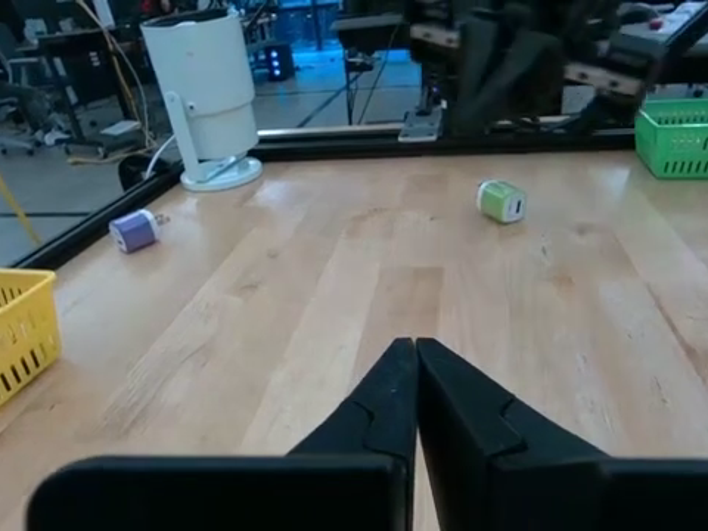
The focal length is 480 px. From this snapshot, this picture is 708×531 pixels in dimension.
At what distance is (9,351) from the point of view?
0.919 ft

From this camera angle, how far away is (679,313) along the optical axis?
292 millimetres

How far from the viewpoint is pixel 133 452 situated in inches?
9.59

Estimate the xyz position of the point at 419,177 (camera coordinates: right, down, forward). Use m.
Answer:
(0.076, -0.101, 0.550)

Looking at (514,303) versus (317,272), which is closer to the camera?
(514,303)

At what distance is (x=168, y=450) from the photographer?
0.794ft

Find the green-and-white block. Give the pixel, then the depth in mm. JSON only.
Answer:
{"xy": [499, 199], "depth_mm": 417}

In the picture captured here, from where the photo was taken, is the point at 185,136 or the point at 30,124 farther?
the point at 30,124

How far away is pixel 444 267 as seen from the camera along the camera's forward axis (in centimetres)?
37.1

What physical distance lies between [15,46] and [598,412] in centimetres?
462.0

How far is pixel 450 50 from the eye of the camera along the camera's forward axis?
0.361 metres

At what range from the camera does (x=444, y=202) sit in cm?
48.0

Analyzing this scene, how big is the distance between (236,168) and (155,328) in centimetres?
31.3

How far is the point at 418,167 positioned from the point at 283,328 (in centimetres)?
32.7

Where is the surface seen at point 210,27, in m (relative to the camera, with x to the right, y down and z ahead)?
(-0.151, -0.251, 0.507)

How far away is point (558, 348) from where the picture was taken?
0.910ft

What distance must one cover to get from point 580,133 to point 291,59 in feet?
15.174

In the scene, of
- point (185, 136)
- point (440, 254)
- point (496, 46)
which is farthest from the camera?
point (185, 136)
